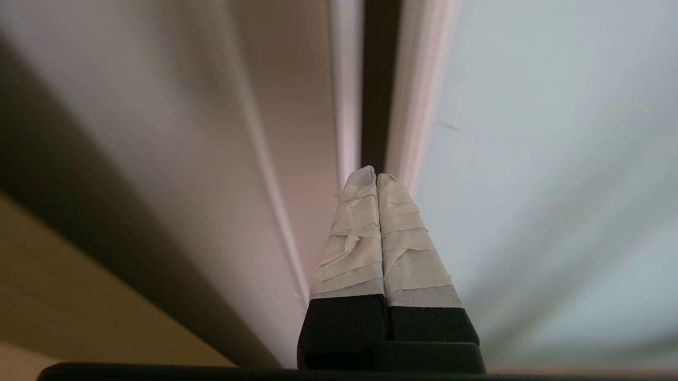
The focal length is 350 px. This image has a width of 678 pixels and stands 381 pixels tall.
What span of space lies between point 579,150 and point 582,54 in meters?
0.098

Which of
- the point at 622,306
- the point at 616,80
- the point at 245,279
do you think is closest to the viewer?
the point at 616,80

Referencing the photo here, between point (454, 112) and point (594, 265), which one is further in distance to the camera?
point (594, 265)

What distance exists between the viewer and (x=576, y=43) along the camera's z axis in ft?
0.722

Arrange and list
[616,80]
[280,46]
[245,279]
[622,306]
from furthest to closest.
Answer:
[622,306]
[245,279]
[616,80]
[280,46]

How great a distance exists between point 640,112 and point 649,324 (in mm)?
604

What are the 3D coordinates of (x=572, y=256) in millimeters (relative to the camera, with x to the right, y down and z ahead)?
(298, 78, 440)

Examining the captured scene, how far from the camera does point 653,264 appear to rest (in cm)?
45.7

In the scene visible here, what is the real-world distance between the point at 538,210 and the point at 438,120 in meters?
0.177

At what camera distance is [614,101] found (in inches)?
10.04

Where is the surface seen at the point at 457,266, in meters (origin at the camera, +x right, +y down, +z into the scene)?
(0.158, 0.097, 0.468)

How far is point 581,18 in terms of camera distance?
0.682 feet

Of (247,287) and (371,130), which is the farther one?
(247,287)

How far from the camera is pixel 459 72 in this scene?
0.237 meters

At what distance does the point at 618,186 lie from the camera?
1.089 ft

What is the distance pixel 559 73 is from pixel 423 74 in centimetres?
9.5

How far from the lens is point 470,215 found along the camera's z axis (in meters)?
0.373

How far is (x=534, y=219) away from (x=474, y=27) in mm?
246

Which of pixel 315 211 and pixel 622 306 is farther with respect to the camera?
pixel 622 306

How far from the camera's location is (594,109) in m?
0.261

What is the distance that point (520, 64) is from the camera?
0.763 ft

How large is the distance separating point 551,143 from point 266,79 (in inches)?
9.38

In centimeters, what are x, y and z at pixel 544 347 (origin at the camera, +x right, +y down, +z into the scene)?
(47.0, 35.1, 79.0)
